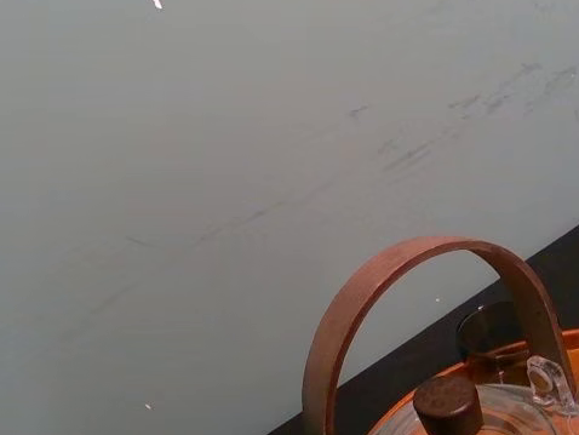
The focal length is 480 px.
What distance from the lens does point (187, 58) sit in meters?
0.35

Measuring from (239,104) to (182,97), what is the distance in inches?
1.71

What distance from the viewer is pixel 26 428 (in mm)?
368

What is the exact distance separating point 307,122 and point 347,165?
50mm

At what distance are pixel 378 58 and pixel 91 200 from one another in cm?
25.5

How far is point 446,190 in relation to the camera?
444 mm

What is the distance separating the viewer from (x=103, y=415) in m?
0.38

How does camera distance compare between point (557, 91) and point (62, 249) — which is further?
point (557, 91)

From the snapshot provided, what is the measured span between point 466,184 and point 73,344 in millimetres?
365

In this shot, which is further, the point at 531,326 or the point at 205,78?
the point at 205,78

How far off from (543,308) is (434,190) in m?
0.21

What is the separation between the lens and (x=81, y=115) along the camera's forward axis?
0.34 m

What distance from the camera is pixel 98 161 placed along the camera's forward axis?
34.8 cm

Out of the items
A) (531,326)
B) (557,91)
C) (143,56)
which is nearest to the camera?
(531,326)

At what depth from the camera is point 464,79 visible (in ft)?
1.41

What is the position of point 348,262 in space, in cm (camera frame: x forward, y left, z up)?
(42.3, -5.1, -3.9)

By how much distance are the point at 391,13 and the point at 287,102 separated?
0.380 ft

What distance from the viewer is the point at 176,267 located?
378 millimetres

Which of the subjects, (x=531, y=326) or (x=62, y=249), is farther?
(x=62, y=249)

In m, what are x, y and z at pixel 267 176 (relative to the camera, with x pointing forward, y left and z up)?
(0.388, 0.018, 0.033)

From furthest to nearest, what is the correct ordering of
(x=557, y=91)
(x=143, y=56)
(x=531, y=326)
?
(x=557, y=91), (x=143, y=56), (x=531, y=326)

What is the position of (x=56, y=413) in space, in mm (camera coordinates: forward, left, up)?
(372, 183, -154)

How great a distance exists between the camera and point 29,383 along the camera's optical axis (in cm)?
36.2
